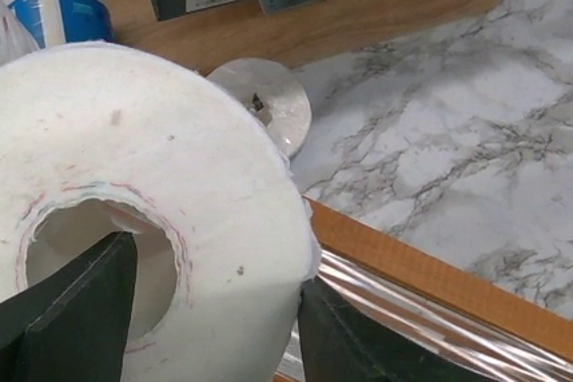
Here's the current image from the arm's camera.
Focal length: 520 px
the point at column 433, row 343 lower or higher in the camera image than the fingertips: Lower.
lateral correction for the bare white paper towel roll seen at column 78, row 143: Left.
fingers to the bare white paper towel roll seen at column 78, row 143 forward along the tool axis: 0.7 in.
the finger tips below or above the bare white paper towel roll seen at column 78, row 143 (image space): Below.
